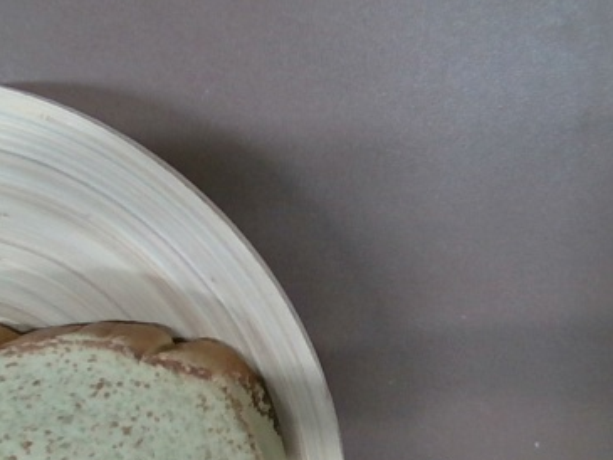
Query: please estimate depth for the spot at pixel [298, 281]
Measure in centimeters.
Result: 25.5 centimeters, roughly.
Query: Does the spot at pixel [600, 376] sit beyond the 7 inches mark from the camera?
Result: Yes.
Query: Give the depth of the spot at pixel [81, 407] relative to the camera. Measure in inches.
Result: 8.7 inches, roughly.
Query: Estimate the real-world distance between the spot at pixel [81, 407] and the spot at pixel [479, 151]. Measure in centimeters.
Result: Close to 17.0 centimeters.
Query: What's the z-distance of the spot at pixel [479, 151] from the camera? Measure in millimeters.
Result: I'd estimate 244 millimeters.
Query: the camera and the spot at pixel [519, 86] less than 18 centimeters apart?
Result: No.
